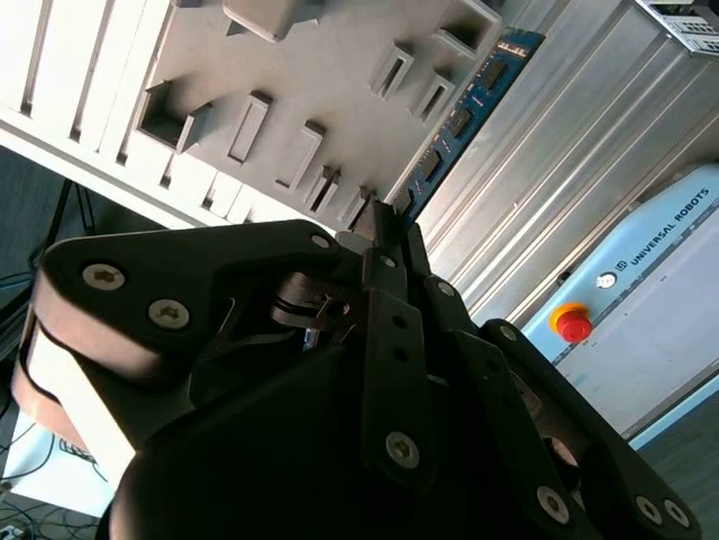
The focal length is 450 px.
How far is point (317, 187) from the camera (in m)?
0.362
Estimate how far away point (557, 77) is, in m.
0.342
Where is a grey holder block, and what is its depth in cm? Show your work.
Location: (393, 68)
Edges: (377, 93), (404, 49)
Size in pixels = sqrt((404 - 377)^2 + (93 - 49)^2) = 52 px
Real size: about 3.7 cm
Distance = focal length * real size / size in pixels = 450 * 3.7 / 52 = 32.0 cm
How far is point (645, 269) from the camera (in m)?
0.392
